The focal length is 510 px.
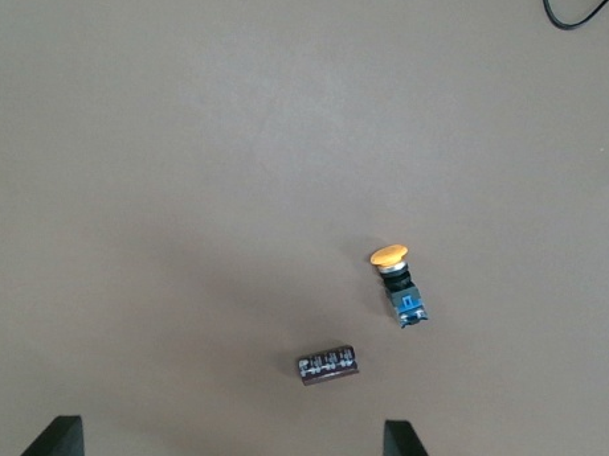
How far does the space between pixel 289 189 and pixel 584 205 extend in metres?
0.309

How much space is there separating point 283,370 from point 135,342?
169 mm

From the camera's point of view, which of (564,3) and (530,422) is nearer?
(564,3)

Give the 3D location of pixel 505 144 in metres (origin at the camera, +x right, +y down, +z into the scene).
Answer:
(0.207, -0.086, 0.546)

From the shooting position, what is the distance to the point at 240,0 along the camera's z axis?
0.529 meters

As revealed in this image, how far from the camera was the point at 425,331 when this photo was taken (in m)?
0.563

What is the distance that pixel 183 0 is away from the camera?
20.78 inches

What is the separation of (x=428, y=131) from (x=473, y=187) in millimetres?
75

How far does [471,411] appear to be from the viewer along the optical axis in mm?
572

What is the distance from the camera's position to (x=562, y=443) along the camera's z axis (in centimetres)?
57.6

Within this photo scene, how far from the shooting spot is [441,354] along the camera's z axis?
0.566 m

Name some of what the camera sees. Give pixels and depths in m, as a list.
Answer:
- dark cylinder (328, 365): 0.539 m
- orange-yellow button (400, 283): 0.526 m

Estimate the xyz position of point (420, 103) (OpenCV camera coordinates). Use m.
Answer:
(0.119, -0.128, 0.541)

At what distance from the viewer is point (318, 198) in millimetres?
549

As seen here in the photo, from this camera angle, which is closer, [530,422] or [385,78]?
[385,78]

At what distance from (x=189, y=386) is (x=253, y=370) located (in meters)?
0.075

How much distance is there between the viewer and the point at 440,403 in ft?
1.872
